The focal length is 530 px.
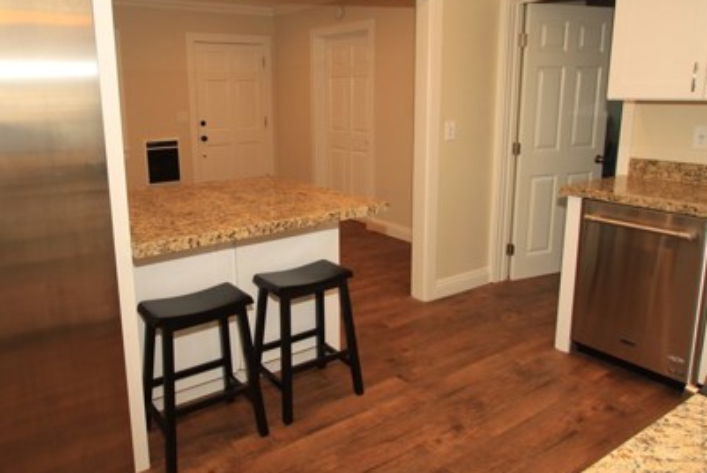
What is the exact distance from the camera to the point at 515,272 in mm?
4216

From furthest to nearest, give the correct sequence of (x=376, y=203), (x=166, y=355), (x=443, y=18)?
(x=443, y=18) → (x=376, y=203) → (x=166, y=355)

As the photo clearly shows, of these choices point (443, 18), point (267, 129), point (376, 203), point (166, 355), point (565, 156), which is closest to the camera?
point (166, 355)

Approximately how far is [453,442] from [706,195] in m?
1.72

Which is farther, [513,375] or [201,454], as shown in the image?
[513,375]

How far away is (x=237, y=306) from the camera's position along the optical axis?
2.15 m

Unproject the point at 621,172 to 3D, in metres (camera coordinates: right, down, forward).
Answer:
(1.59, -0.40, 3.29)

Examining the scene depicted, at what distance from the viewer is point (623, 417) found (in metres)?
2.59

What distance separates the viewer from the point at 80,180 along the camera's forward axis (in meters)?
1.60

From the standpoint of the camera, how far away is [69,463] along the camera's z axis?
5.98 ft

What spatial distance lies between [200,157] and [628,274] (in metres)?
4.57

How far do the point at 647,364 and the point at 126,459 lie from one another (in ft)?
8.08

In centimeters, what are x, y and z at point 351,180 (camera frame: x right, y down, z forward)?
(-4, -63, 581)

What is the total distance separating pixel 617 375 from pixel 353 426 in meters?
1.46

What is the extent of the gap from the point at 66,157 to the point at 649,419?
8.71ft

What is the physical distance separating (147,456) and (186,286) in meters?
0.69

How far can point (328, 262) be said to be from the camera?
8.63ft

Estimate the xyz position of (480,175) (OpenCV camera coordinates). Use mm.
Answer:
(915, -462, 3923)

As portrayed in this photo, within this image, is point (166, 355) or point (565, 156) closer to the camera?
point (166, 355)

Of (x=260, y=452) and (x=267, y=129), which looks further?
(x=267, y=129)

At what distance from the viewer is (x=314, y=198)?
2.68 m

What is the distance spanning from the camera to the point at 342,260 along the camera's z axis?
476 cm

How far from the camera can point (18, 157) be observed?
1.47 metres
